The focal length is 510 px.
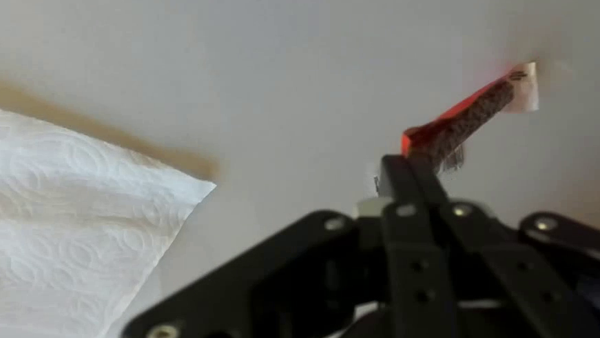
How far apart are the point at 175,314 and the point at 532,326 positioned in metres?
0.06

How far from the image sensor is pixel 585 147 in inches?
16.54

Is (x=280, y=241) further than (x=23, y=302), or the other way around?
(x=23, y=302)

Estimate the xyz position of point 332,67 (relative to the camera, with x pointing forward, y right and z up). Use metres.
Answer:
(0.313, 0.020, 0.064)

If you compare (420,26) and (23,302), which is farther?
(23,302)

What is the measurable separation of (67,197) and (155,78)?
0.323ft

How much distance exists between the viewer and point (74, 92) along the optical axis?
11.08 inches

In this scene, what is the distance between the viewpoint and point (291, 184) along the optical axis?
1.194 feet

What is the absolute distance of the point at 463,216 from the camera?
127mm

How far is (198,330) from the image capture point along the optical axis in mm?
90

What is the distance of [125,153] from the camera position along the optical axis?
0.31 meters

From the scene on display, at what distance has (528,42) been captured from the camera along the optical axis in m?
0.34

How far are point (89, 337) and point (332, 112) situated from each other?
0.26 m

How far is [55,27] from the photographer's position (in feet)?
0.85

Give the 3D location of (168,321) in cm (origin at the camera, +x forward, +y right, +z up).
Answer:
(9.2, -2.3, -2.7)

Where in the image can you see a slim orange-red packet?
(465, 117)

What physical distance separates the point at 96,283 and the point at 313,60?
8.80 inches

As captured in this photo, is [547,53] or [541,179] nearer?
[547,53]
